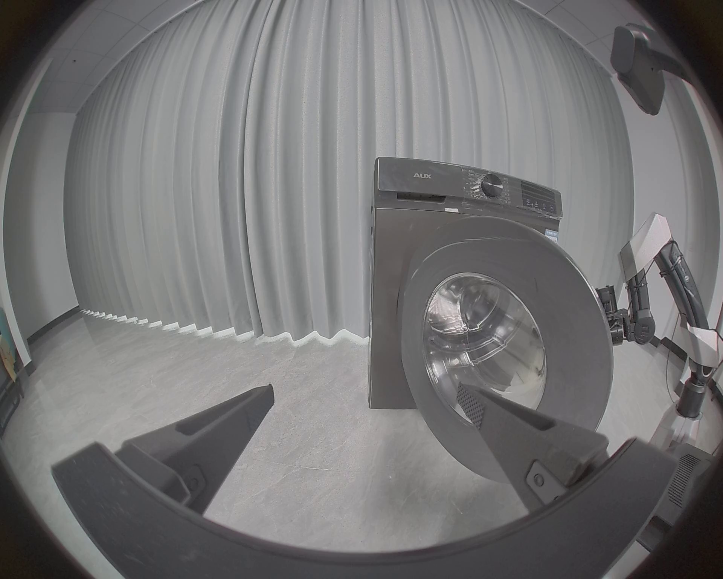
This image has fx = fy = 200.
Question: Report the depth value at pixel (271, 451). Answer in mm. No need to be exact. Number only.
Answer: 511

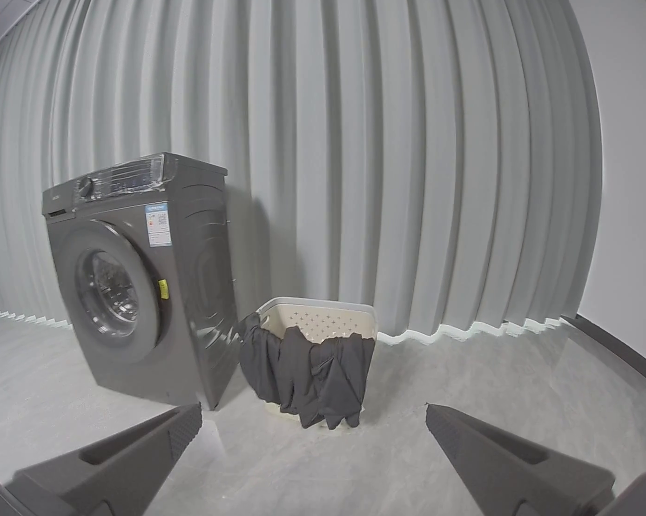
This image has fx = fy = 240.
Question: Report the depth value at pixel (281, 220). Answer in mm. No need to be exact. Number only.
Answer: 1097

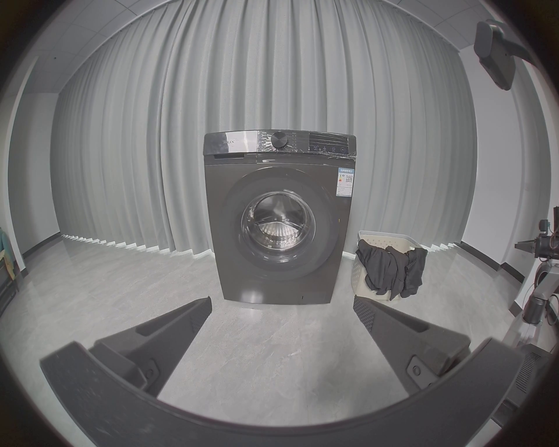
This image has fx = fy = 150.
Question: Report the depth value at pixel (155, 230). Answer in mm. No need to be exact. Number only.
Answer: 1146

